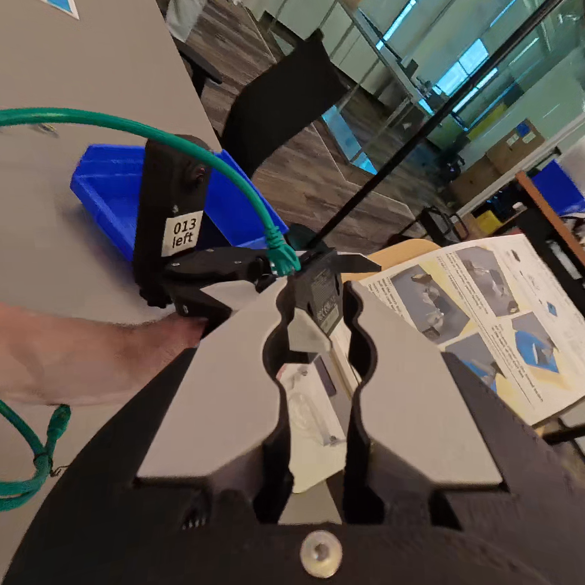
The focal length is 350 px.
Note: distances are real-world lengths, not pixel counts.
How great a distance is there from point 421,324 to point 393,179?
182.36 inches

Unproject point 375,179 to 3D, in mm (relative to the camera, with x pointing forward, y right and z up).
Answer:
(1910, 474, 609)

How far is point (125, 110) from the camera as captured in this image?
2.894 feet

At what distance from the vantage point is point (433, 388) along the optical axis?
0.258ft

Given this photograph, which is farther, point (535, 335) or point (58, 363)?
point (535, 335)

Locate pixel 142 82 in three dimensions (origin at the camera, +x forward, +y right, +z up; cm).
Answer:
(99.2, -38.5, 54.8)

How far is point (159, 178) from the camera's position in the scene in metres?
0.230

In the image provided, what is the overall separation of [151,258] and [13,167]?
446 mm

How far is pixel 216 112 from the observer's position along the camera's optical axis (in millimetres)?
2676

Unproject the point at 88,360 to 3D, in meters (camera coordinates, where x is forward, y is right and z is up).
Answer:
(0.271, -0.151, -0.053)

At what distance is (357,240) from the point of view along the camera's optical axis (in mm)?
2957

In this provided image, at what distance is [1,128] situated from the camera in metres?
0.637

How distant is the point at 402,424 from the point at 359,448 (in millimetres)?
11

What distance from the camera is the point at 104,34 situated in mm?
1016

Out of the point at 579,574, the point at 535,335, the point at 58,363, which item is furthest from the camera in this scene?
the point at 535,335

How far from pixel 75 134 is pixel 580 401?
3.258 ft

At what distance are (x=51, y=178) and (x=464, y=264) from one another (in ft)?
2.143

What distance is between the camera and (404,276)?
523 millimetres

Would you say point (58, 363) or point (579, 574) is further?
point (58, 363)

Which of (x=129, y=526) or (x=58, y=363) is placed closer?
(x=129, y=526)

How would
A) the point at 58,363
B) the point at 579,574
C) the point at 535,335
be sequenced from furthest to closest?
1. the point at 535,335
2. the point at 58,363
3. the point at 579,574

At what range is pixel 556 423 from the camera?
354.6 centimetres

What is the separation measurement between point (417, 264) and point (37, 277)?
524 mm
